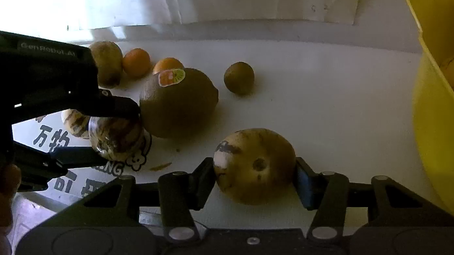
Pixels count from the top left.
Query: Does a 2 centimeters opening suffice to grasp the yellow-brown spotted round fruit near 255,161 across its width? Answer yes or no.
Result: no
